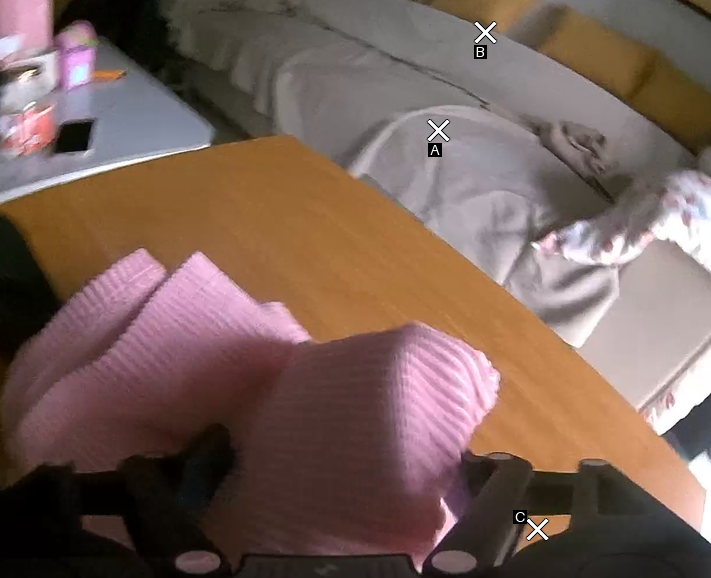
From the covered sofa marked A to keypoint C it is 96.1 cm.
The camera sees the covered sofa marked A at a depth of 100.6 cm.
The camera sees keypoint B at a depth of 140.4 cm.
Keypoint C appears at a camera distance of 20.7 cm.
